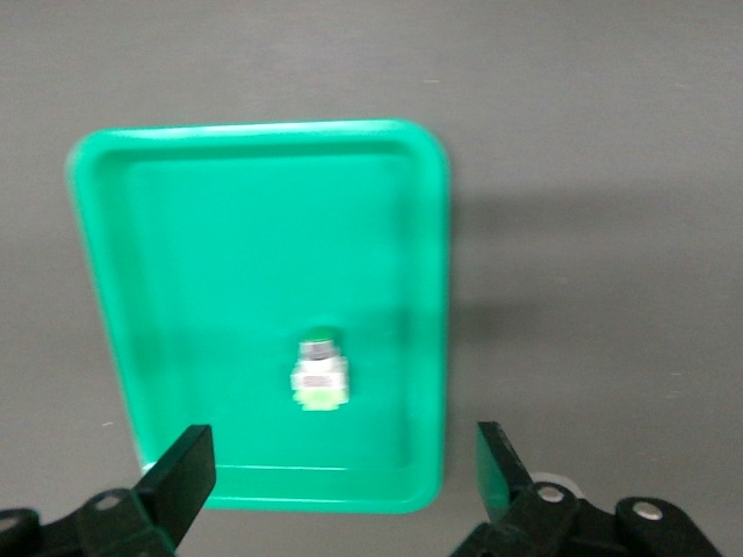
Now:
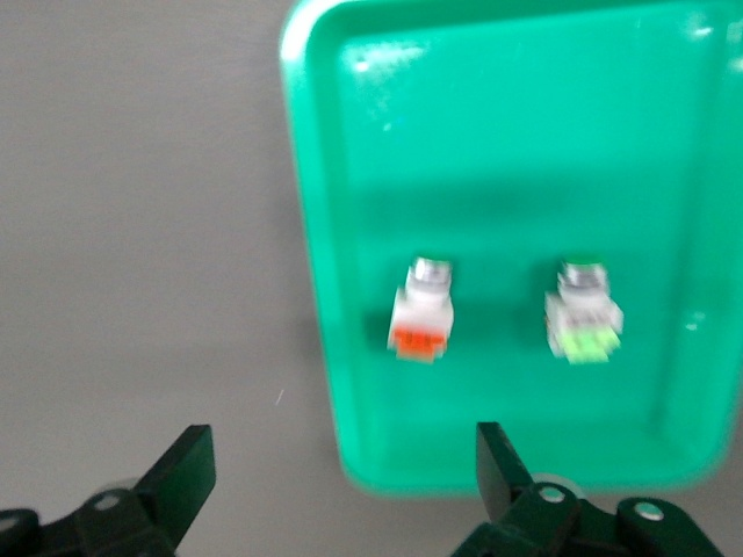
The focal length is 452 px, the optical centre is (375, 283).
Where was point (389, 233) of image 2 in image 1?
[178, 303]
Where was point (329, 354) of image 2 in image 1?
[127, 393]
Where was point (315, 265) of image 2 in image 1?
[110, 326]
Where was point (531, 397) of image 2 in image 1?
[301, 435]
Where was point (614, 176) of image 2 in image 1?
[340, 273]
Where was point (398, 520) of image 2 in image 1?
[210, 529]
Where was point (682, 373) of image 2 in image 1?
[410, 424]
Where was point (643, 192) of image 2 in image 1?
[364, 285]
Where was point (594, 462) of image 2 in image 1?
[349, 491]
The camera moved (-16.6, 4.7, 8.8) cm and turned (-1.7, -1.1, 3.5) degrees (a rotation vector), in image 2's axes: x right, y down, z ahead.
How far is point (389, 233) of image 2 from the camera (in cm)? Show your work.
Match in image 1: (178, 303)
Lens distortion: small
With the camera's turn undone = (178, 303) rotated by (1.7, 1.1, -3.5) degrees = (190, 301)
Parallax in x = 190 - 389 = -199 px
Pixels from centre = 190 - 375 = -185 px
Depth = (focal length * move right - pixels from centre * move ahead) / parallax = (452 * (-16.6) - (-185) * 8.8) / (-199) = (-7503.2 - (-1628)) / (-199) = -5875.2 / (-199) = 29.5 cm
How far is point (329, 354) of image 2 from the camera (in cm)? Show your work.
Match in image 1: (127, 393)
Lens distortion: small
With the camera's turn undone = (127, 393) rotated by (1.7, 1.1, -3.5) degrees = (147, 392)
Parallax in x = 147 - 329 = -182 px
Pixels from centre = 147 - 375 = -228 px
Depth = (focal length * move right - pixels from centre * move ahead) / parallax = (452 * (-16.6) - (-228) * 8.8) / (-182) = (-7503.2 - (-2006.4)) / (-182) = -5496.8 / (-182) = 30.2 cm
